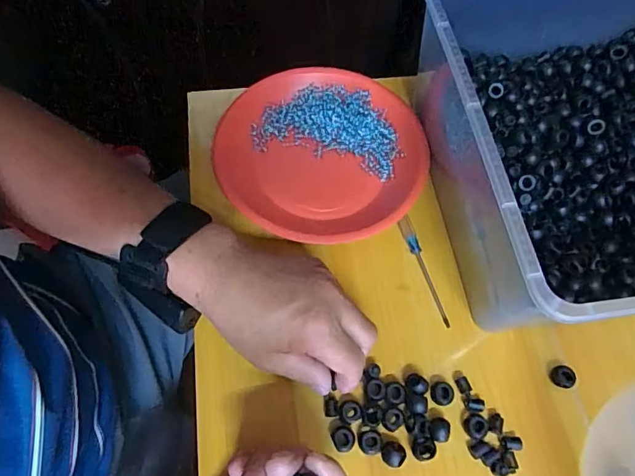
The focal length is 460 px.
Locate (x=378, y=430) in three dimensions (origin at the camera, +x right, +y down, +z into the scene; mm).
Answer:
(46, 145, 345)

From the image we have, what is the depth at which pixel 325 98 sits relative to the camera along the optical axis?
0.464 meters

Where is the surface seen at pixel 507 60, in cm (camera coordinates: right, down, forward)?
(18.8, -17.6, 45.2)

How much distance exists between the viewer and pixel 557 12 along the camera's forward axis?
0.418 m

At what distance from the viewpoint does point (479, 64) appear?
16.93 inches

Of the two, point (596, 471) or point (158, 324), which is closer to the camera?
point (596, 471)

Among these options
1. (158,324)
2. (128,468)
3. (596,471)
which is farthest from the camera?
(158,324)

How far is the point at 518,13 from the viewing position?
0.415 m

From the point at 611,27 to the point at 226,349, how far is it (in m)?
0.465

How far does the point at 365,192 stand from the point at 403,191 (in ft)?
0.123

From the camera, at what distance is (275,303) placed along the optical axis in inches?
12.04

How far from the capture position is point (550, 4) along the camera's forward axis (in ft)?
1.347

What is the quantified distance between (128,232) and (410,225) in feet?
0.783

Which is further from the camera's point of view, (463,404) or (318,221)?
(318,221)

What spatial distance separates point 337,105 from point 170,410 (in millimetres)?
357

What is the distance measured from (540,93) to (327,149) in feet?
0.694

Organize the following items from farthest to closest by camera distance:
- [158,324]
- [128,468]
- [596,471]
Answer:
[158,324], [128,468], [596,471]

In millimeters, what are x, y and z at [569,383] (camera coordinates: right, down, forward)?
(199, 115, 362)

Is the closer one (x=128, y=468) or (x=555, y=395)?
(x=555, y=395)

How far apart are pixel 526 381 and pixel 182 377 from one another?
1.141ft

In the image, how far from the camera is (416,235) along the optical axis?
1.374 ft

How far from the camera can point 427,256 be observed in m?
0.416

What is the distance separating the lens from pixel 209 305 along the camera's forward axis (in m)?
0.313
